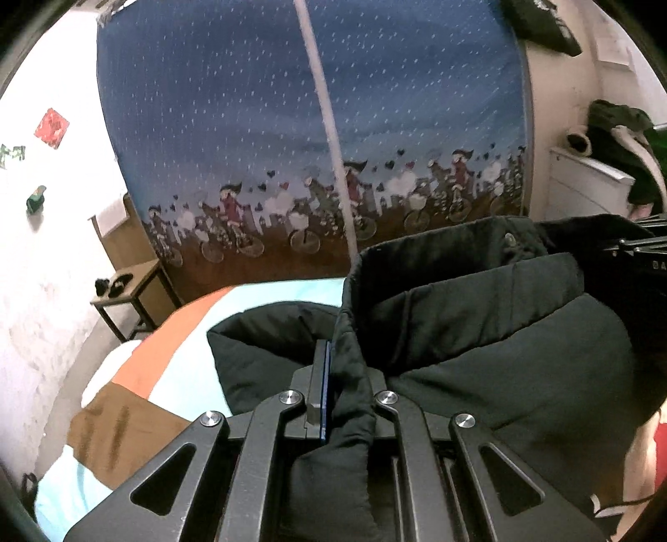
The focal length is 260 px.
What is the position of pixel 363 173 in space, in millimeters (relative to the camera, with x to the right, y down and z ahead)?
(82, -316, 698)

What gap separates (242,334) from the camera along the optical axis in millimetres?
222

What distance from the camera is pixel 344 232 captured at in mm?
804

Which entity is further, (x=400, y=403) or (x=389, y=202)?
(x=389, y=202)

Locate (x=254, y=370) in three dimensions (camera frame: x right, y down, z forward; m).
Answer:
(-0.066, 0.072, 0.192)

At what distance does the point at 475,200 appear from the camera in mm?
781

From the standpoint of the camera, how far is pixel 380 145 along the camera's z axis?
65.4 centimetres

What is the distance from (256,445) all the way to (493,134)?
992 mm

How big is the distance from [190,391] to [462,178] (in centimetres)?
89.9

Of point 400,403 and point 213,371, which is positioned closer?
point 400,403

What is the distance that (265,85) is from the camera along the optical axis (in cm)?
53.7

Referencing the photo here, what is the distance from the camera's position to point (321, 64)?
51.6 cm

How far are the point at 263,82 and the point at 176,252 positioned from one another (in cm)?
68.5

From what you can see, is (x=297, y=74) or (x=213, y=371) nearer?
(x=213, y=371)

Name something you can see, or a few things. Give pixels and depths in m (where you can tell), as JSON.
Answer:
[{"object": "bed", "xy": [183, 375], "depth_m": 0.256}, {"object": "small wooden side table", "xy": [129, 287], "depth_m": 0.712}, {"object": "large black padded jacket", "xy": [479, 333]}, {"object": "blue fabric wardrobe", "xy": [312, 146], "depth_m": 0.643}]

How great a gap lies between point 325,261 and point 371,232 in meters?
0.184

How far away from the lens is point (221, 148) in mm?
624

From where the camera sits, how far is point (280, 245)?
32.51 inches
